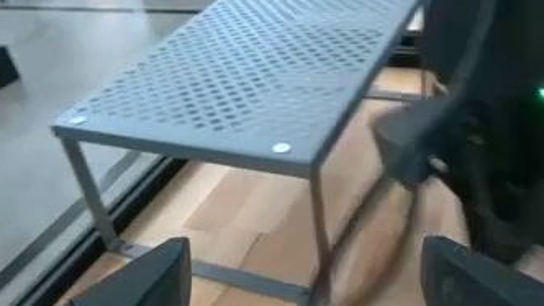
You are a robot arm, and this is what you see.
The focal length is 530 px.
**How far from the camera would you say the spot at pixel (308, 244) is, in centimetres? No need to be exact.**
about 45 cm

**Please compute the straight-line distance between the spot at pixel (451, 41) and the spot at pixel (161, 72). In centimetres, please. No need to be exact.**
about 27 cm

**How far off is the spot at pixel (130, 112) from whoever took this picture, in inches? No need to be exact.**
about 16 in

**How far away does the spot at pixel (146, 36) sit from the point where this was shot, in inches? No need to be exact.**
about 127 in

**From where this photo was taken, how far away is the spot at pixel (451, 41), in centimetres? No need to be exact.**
about 25 cm

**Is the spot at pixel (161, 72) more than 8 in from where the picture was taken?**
yes

